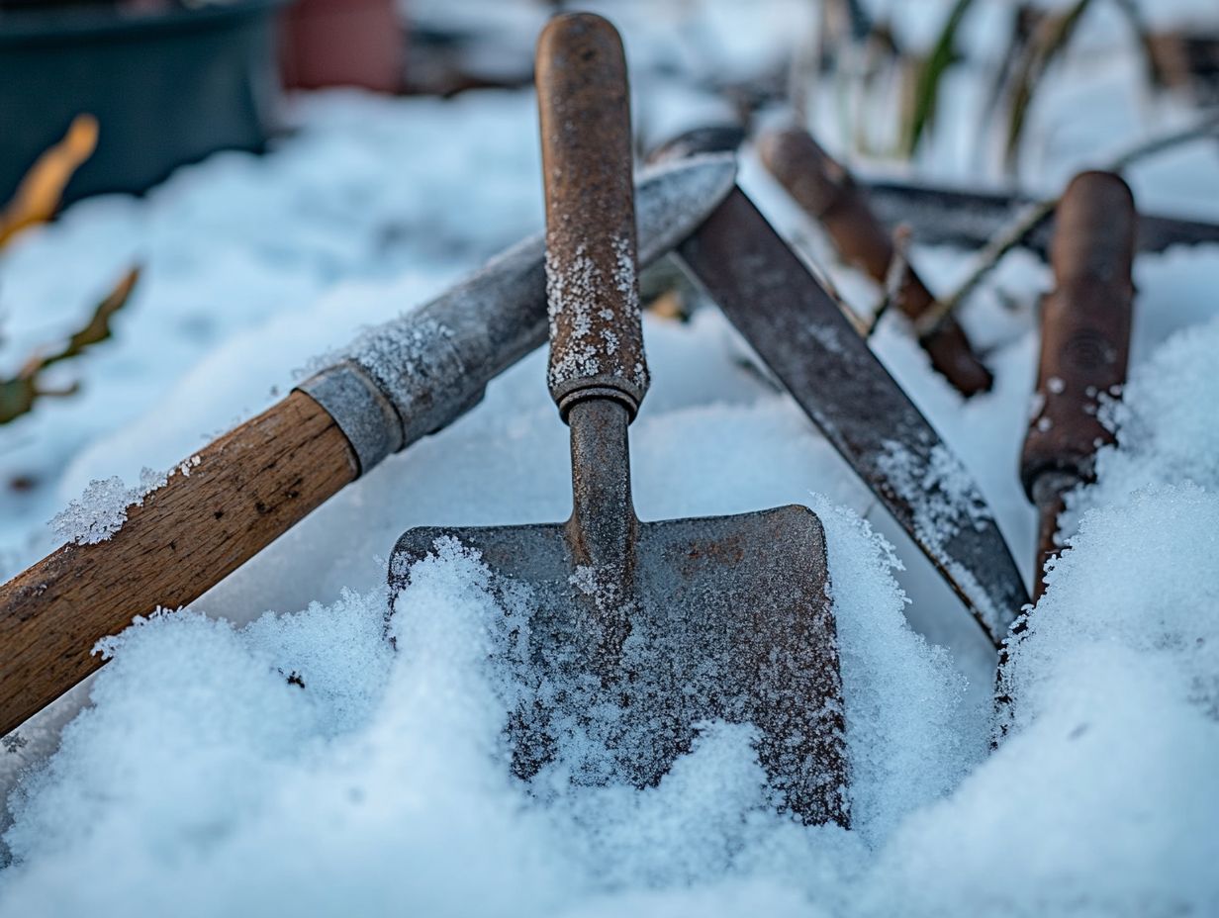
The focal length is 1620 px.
Q1. How far away from the viewer does the garden tool seen at (615,568) sit?
A. 0.39 metres
B. 0.85 metres
C. 1.83 metres
A1. A. 0.39 metres

Q2. The wooden tool shaft seen at (1078,344) — depth?
A. 0.44 metres
B. 0.31 metres
C. 0.63 metres
A2. A. 0.44 metres

Q3. How far does the rusted blade edge seen at (856,405) sit from the garden tool seen at (615,568)?
A. 0.13 metres
B. 0.09 metres
A3. B. 0.09 metres

